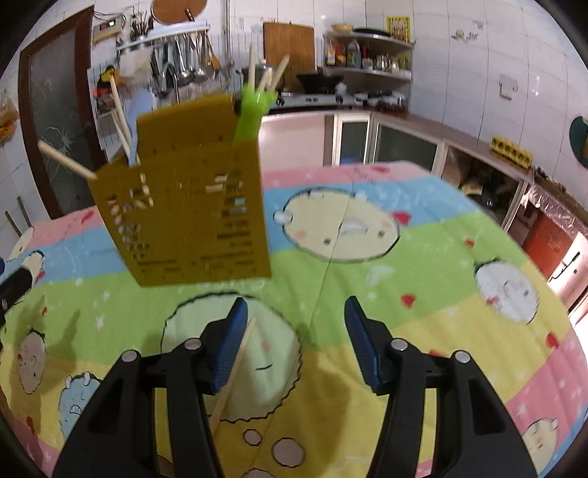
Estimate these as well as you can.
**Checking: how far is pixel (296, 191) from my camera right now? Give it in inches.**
About 12.7in

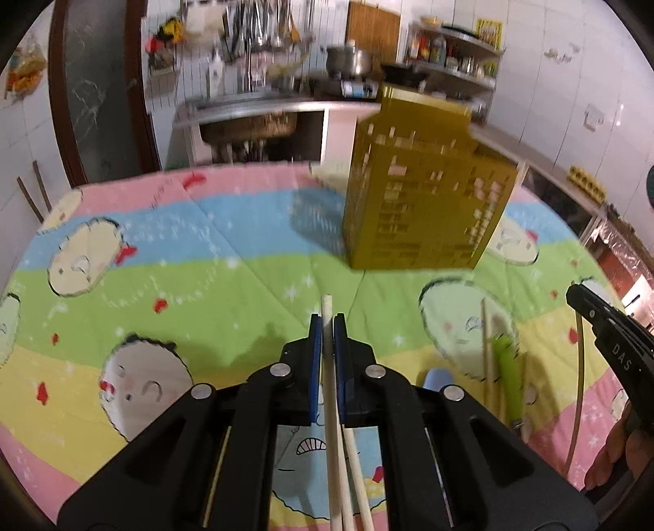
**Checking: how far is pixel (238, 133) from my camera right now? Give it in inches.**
About 35.5in

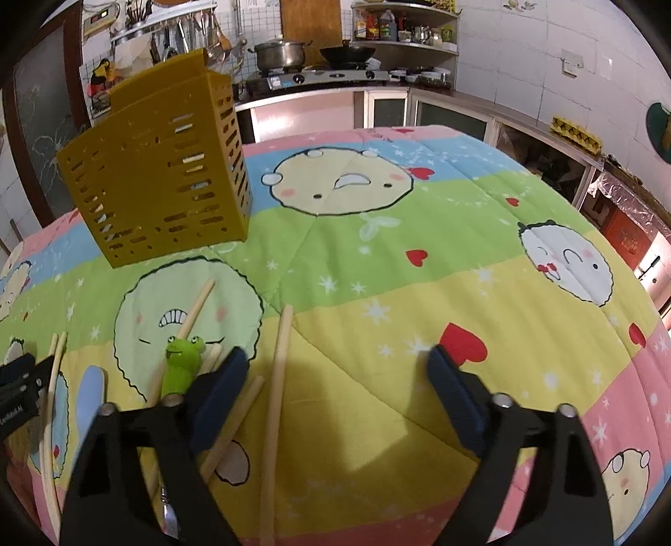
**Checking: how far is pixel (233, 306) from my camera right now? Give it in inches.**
About 5.8in

